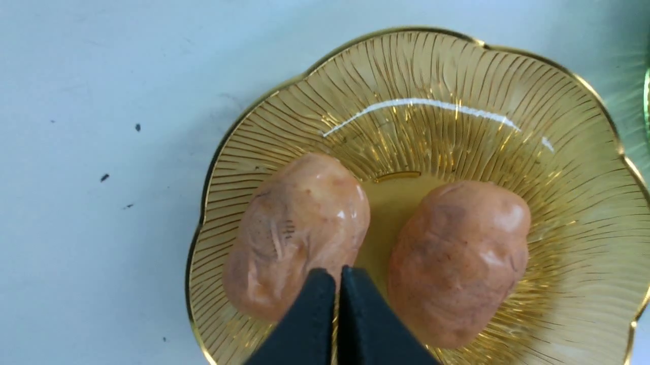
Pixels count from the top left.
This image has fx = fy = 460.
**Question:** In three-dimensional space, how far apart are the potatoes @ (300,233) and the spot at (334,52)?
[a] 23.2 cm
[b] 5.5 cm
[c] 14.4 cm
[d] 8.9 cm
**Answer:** [d] 8.9 cm

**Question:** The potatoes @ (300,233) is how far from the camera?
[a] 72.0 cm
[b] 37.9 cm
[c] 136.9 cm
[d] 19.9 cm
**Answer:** [d] 19.9 cm

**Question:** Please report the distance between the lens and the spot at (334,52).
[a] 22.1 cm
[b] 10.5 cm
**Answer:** [a] 22.1 cm

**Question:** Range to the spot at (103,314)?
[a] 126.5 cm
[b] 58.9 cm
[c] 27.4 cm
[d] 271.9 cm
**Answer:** [c] 27.4 cm

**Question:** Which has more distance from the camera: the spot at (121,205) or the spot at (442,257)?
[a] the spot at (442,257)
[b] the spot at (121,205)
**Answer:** [b] the spot at (121,205)

